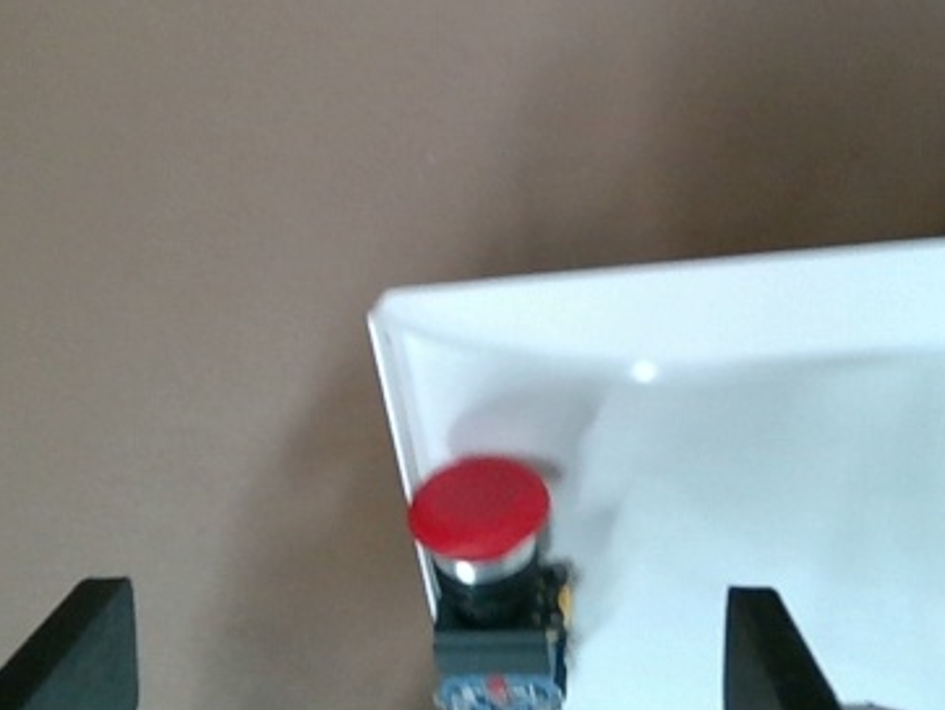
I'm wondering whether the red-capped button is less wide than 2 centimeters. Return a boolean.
False
